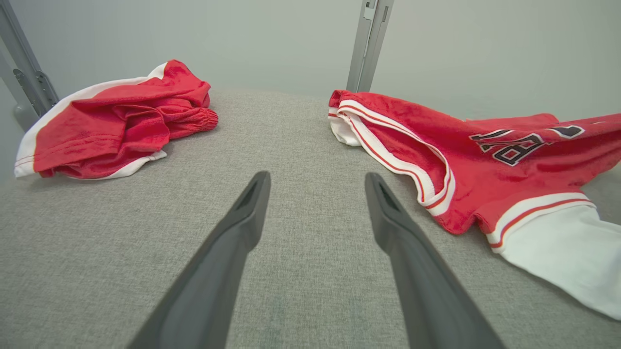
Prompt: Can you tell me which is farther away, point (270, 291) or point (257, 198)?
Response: point (270, 291)

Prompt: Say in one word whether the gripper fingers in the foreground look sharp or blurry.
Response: Blurry

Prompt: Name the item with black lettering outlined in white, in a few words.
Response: A red jersey

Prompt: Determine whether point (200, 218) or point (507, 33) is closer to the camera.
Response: point (200, 218)

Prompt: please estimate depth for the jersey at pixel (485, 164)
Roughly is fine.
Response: approx. 26 cm

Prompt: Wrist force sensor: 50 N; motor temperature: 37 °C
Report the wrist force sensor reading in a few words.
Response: 50 N

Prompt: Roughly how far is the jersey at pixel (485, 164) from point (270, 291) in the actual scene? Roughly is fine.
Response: approx. 26 cm

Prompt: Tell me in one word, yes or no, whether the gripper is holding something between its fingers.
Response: No

